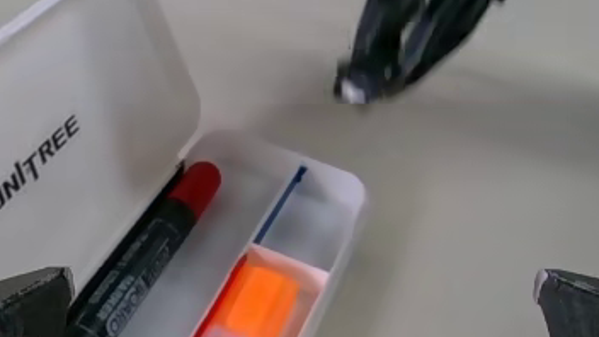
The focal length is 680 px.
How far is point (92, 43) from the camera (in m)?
0.265
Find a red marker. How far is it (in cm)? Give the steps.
Position in the image: (114, 300)
Edge pixels: (116, 264), (149, 288)
Size in pixels = sqrt((149 - 116)^2 + (288 - 264)^2) = 41 px
True size ≈ 1.6 cm
Depth = focal length * true size / size in pixels = 680 * 1.6 / 41 = 26.5 cm
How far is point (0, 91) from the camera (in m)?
0.230
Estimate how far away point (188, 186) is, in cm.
29.7
